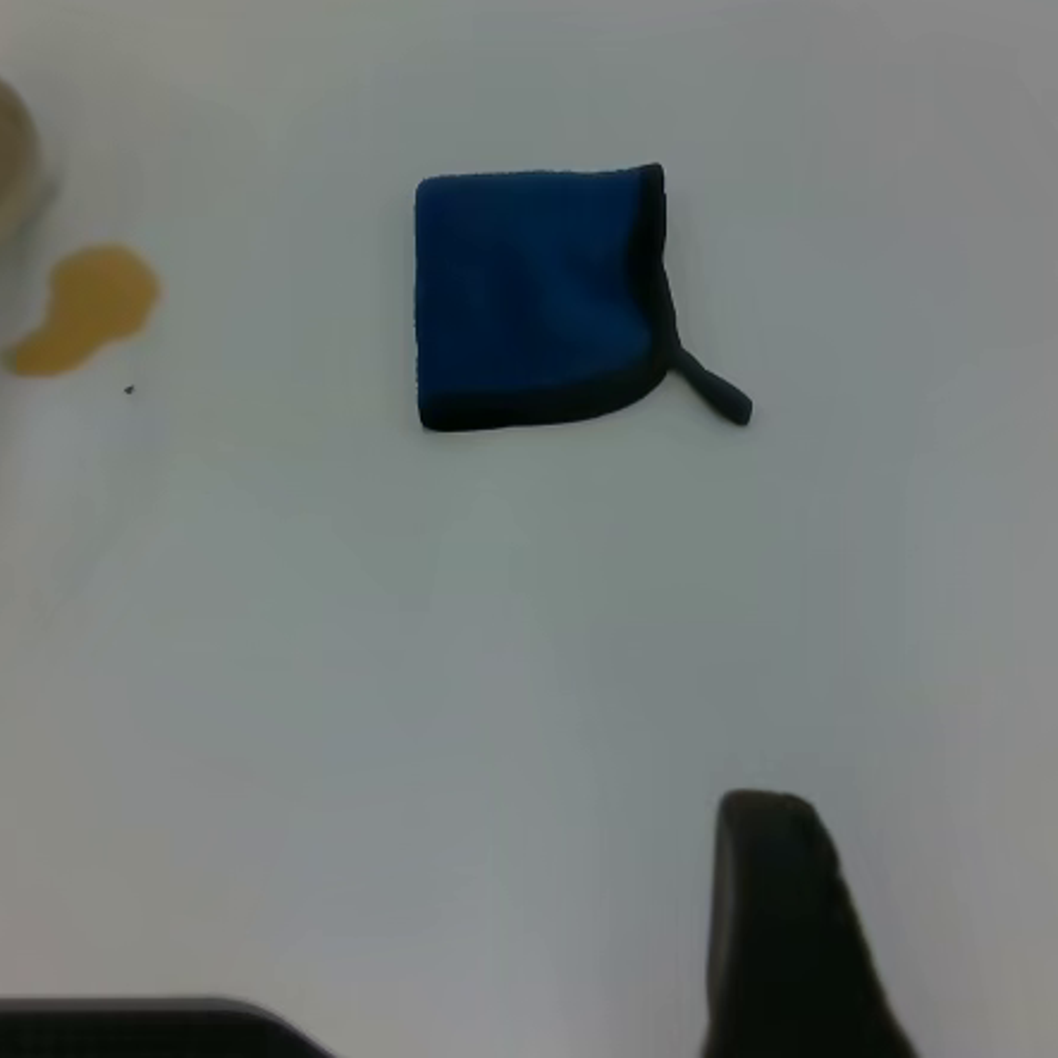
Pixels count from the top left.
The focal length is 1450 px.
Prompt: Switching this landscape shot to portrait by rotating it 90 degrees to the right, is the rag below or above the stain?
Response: Below

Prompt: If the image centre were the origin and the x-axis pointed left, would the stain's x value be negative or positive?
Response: Positive

